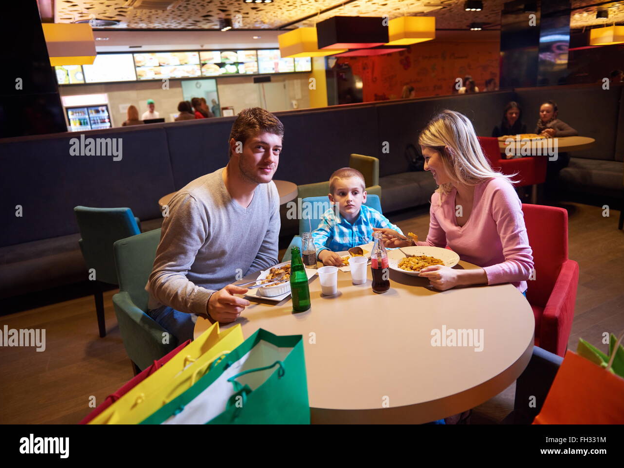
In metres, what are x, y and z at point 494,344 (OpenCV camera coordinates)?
(0.51, 0.31, 1.16)

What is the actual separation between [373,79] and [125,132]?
11.0 metres

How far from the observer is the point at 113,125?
9918 mm

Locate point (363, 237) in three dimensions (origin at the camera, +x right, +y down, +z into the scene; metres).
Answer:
(0.28, 0.02, 2.32)

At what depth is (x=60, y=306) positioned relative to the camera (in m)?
3.68

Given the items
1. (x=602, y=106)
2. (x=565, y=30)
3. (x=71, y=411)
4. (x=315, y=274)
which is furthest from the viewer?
(x=565, y=30)

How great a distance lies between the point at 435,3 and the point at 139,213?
26.0 ft

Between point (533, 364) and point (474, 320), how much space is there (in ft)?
0.78

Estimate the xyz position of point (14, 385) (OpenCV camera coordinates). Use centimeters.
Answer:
(-186, 94, 262)

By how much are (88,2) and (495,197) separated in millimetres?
7674

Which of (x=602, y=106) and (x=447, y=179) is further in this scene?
(x=602, y=106)

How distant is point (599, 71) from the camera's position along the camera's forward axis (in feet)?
35.0

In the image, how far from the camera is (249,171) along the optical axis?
5.83ft

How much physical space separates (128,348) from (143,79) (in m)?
9.77

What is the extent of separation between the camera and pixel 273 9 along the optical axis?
27.9ft

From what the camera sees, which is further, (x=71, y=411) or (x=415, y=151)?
(x=415, y=151)

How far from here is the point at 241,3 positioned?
766cm

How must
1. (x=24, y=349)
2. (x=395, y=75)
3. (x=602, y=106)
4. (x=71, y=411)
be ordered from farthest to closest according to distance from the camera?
1. (x=395, y=75)
2. (x=602, y=106)
3. (x=24, y=349)
4. (x=71, y=411)

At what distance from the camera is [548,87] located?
249 inches

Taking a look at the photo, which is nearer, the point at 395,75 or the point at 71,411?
the point at 71,411

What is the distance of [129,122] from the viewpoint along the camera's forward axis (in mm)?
7082

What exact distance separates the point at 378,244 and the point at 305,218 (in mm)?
968

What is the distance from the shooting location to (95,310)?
3.53 meters
